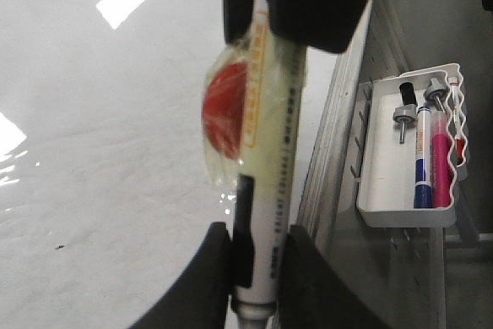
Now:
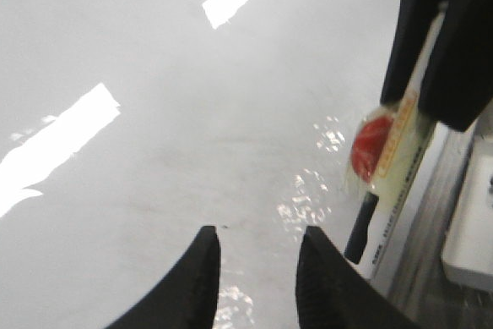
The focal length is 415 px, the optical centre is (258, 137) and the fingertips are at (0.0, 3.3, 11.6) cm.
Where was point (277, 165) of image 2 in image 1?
[131, 152]
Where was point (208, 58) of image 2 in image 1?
[30, 44]
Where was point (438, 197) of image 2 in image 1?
[329, 144]
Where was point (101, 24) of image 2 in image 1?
out of view
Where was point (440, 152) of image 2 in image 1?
[326, 98]
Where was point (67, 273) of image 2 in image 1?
out of view
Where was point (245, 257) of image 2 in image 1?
[93, 279]
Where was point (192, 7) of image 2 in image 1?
out of view
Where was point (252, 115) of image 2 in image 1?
[93, 99]
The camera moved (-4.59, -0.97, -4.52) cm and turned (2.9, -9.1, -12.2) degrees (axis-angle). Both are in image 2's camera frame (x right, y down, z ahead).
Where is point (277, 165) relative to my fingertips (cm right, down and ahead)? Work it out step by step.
Same point in image 1: (131, 152)
Lens distortion: small
With the camera's turn undone = (131, 152) rotated by (-2.9, 9.1, 12.2) degrees = (197, 153)
Disparity in x = 197 - 277 = -80 px
Pixels from centre = 197 - 258 = -61 px
Depth = (focal length * move right - pixels from centre * move ahead) / disparity = (415 * (-4.59) - (-61) * (-4.52)) / (-80) = (-1904.85 - 275.72) / (-80) = -2180.57 / (-80) = 27.3 cm
Right of the camera = (x - centre x) * depth / focal length = (277 - 258) * 27.3 / 415 = 1.2 cm
Down from the camera = (y - centre y) * depth / focal length = (165 - 137) * 27.3 / 415 = 1.8 cm
Offset = (right, down, depth) - fingertips = (1.2, 1.8, 27.3) - (0.0, 3.3, 11.6) = (1.2, -1.5, 15.7) cm
Is that point where the fingertips would close? no
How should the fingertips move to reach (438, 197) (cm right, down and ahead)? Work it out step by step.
Same point in image 1: (329, 144)
Lens distortion: small
With the camera's turn undone = (329, 144) rotated by (-2.9, 9.1, 12.2) degrees = (394, 188)
Disparity in x = 394 - 438 = -44 px
Pixels from centre = 394 - 258 = 136 px
Depth = (focal length * move right - pixels from centre * move ahead) / disparity = (415 * (-4.59) - 136 * (-4.52)) / (-44) = (-1904.85 - (-614.72)) / (-44) = -1290.13 / (-44) = 29.3 cm
Right of the camera = (x - centre x) * depth / focal length = (438 - 258) * 29.3 / 415 = 12.7 cm
Down from the camera = (y - centre y) * depth / focal length = (197 - 137) * 29.3 / 415 = 4.2 cm
Offset = (right, down, depth) - fingertips = (12.7, 4.2, 29.3) - (0.0, 3.3, 11.6) = (12.7, 0.9, 17.7) cm
Is that point where the fingertips would close? no
